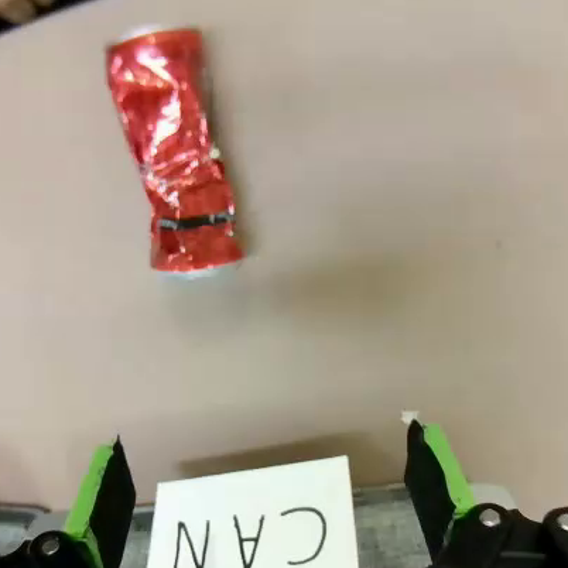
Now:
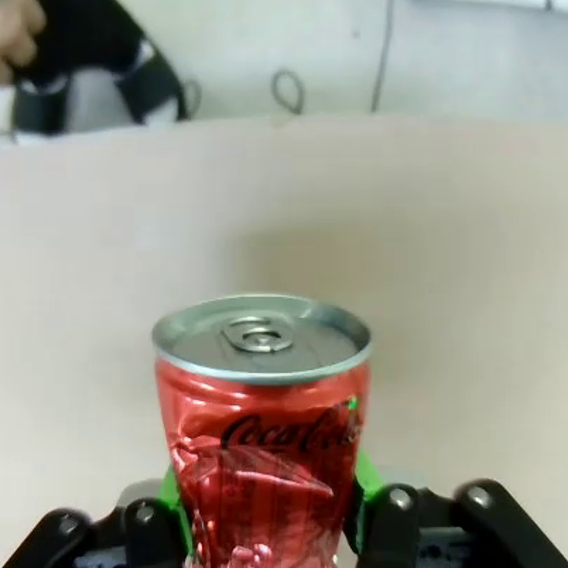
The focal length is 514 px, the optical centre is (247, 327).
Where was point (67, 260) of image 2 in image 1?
[95, 70]
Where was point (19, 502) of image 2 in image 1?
[56, 267]
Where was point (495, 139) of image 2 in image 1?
out of view
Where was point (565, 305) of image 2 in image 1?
[447, 61]
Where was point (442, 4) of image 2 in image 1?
out of view
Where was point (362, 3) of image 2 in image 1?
out of view
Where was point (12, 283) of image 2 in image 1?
[59, 91]
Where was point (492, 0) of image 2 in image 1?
out of view
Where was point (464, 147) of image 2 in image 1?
out of view
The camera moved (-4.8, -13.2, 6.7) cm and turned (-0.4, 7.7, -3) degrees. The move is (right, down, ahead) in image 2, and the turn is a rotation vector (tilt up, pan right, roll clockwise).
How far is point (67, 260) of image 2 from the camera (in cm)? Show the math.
Match in image 1: (95, 70)
Lens distortion: too large to triangulate
Estimated depth: about 18.4 cm
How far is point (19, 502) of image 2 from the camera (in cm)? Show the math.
Match in image 1: (56, 267)
Lens distortion: too large to triangulate
Estimated depth: about 22.3 cm
